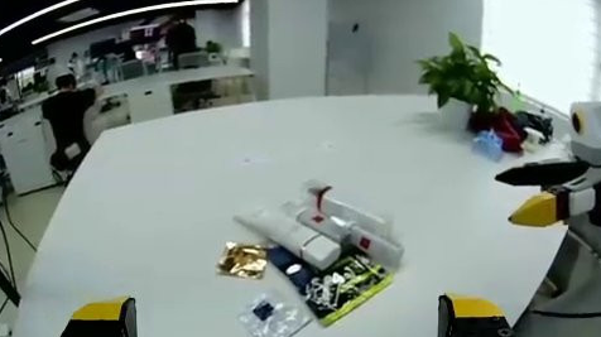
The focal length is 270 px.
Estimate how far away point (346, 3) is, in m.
2.805
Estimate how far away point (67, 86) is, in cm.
151.6
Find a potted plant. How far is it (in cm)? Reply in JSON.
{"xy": [466, 78], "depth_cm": 76.6}
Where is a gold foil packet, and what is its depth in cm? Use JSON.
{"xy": [241, 260], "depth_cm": 35.4}
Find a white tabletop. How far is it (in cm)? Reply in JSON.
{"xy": [179, 167], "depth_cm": 60.7}
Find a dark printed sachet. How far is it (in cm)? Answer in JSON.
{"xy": [346, 287], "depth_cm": 30.6}
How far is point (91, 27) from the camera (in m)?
3.676
